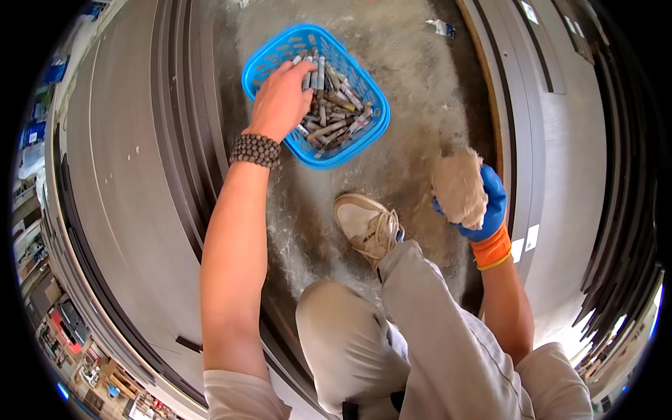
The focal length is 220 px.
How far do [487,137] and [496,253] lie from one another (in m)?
0.318

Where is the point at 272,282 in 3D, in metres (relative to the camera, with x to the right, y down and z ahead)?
(-0.203, 0.192, 0.575)

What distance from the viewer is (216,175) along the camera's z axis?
335 mm

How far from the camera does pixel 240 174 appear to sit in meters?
0.236

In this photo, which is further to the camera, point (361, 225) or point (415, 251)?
point (361, 225)

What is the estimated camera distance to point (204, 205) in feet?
0.948

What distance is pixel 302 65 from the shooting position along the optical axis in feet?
0.874

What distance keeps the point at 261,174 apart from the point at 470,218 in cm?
29.0

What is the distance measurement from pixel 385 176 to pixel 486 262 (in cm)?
28.2

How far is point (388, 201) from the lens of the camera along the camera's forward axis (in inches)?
19.31

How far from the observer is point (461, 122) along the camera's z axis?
41.7 centimetres

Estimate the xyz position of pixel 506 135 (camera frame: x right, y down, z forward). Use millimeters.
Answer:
(305, -150, 295)

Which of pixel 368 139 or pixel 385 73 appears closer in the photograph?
pixel 368 139

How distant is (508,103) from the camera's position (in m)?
0.264

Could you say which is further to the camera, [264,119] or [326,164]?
[326,164]

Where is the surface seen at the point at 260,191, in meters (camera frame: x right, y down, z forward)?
(-0.103, -0.030, 0.255)

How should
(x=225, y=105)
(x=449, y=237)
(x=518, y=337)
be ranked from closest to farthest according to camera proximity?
(x=518, y=337), (x=225, y=105), (x=449, y=237)

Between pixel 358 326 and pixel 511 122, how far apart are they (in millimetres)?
460

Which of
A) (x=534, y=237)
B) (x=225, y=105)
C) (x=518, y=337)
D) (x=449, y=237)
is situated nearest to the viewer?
(x=518, y=337)

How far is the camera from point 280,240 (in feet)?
1.754

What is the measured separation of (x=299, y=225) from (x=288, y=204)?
0.060m

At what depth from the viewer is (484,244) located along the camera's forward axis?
30.3cm

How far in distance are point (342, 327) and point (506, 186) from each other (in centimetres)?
39.7
